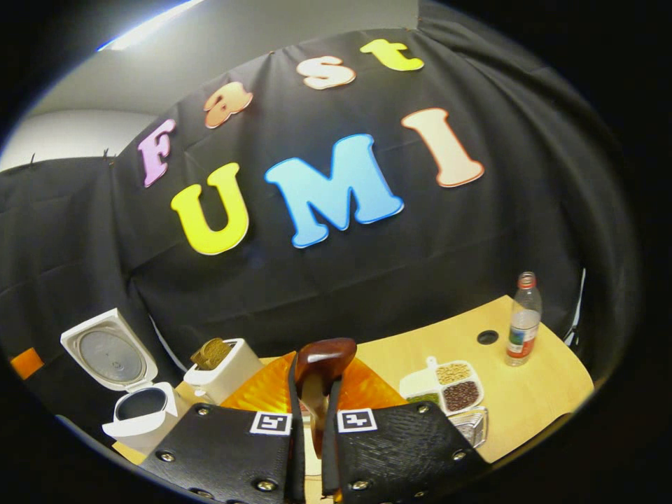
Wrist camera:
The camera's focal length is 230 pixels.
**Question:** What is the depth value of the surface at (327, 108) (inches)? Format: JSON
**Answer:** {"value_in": 22.4}

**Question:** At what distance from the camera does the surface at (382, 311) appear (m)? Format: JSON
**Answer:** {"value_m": 0.641}

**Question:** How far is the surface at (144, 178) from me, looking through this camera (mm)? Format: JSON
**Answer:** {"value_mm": 657}

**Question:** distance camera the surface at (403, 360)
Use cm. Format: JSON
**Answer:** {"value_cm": 44.9}

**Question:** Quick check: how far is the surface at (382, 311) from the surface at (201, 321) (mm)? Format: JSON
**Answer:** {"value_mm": 664}

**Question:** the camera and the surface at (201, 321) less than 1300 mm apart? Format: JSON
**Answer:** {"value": true}

